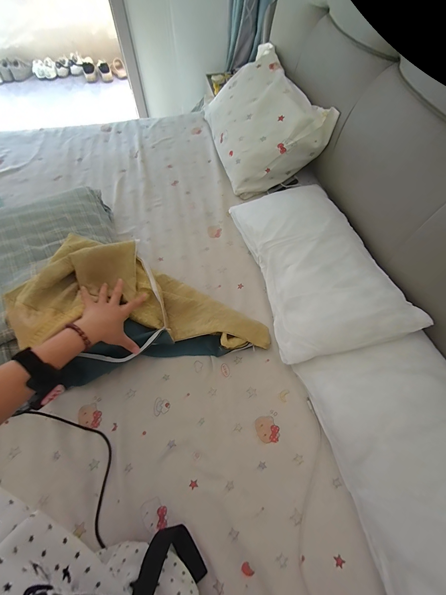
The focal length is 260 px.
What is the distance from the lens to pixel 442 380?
1.586ft

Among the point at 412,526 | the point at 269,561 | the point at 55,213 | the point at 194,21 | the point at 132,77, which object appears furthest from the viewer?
the point at 132,77

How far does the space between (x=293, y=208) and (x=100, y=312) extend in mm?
561

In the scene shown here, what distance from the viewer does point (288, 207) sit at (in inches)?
28.75

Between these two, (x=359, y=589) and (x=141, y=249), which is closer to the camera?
(x=359, y=589)

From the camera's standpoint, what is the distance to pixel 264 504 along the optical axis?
48.6 centimetres

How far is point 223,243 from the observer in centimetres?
80.3

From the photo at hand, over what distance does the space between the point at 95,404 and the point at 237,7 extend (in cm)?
165.4

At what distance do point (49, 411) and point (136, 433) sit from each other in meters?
0.190

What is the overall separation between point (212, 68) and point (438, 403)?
169.3 centimetres

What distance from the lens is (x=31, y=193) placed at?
0.895 meters

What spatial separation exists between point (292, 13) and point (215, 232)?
29.31 inches

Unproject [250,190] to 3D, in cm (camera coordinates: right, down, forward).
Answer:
(9.3, -35.7, 86.3)

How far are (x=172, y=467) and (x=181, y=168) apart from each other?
94.9 cm

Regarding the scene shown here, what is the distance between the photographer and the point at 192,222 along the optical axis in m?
0.853

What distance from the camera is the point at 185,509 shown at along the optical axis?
48.4 centimetres

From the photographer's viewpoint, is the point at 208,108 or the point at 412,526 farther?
the point at 208,108

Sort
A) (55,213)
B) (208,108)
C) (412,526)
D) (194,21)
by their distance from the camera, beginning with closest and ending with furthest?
(412,526), (55,213), (208,108), (194,21)

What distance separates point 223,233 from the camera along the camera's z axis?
2.699 feet

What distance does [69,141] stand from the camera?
1026mm

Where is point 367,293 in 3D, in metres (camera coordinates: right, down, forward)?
(0.317, -0.008, 0.566)

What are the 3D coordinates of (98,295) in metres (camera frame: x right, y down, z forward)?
(-0.254, -0.005, 0.528)

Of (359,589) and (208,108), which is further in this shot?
(208,108)
